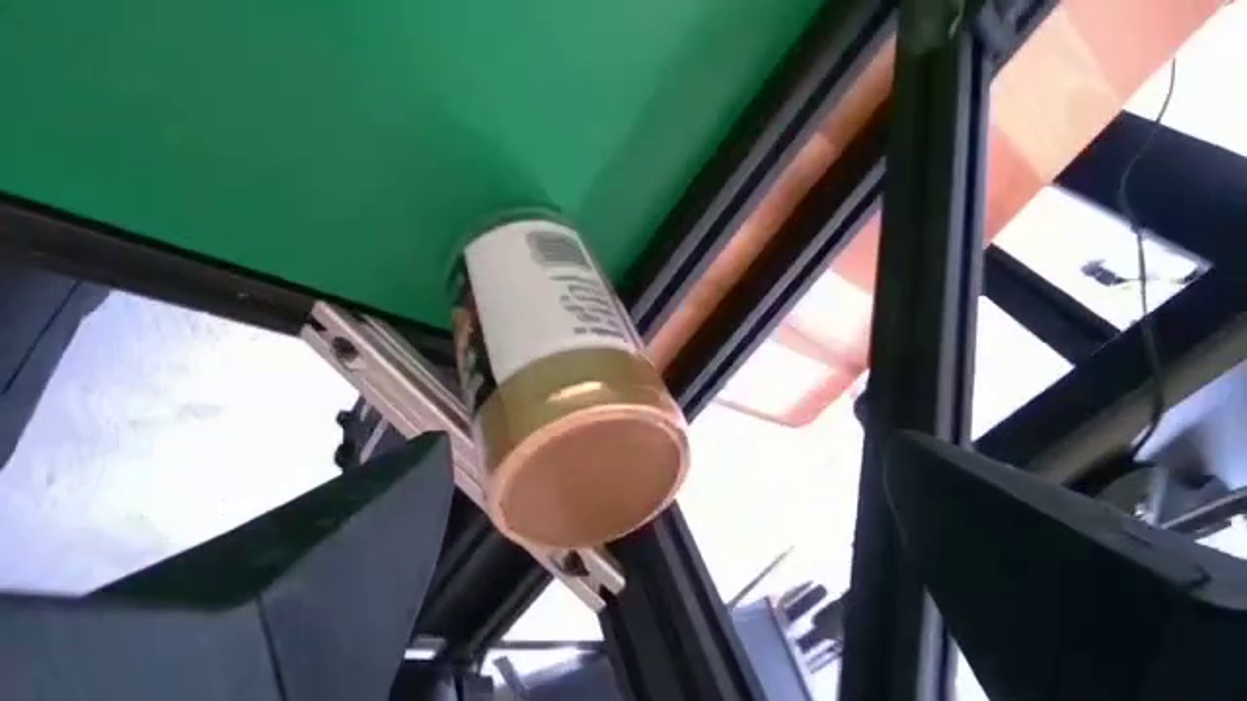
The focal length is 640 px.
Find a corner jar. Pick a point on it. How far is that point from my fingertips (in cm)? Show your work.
Where the fingertips would meet: at (682, 453), depth ≈ 10.9 cm
Corner jar: at (554, 404), depth ≈ 17.5 cm
Forward = object depth − fingertip depth = 17.5 − 10.9 = 6.6 cm
Right of the fingertips ≈ -2.9 cm
Down from the fingertips ≈ -0.2 cm
Straight-line distance = √(forward² + right² + down²) = √(6.6² + (-2.9)² + (-0.2)²) = 7.2 cm
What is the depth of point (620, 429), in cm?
17.9
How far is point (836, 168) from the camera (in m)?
0.268
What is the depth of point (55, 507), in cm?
93.7
